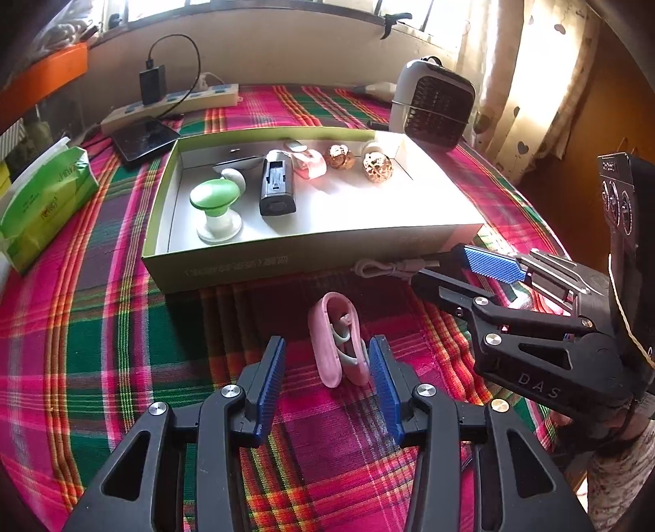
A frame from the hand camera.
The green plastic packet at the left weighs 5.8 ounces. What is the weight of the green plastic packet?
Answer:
5.8 ounces
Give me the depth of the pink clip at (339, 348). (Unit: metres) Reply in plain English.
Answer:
The distance from the camera to the pink clip at (339, 348) comes out to 0.128 meters.
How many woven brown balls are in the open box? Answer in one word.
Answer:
Two
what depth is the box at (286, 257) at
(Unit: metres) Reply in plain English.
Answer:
The distance between the lens and the box at (286, 257) is 0.140 meters.
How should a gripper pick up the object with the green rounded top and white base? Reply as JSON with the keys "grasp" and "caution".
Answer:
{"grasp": "close the jaws around the green rounded top and lift straight up", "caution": "avoid bumping the box walls and nearby items"}
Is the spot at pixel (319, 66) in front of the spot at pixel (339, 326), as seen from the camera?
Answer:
nope
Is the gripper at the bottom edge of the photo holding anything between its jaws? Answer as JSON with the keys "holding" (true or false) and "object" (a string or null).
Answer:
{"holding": false, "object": null}
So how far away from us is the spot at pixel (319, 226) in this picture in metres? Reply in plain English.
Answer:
The spot at pixel (319, 226) appears at a camera distance of 0.185 meters.
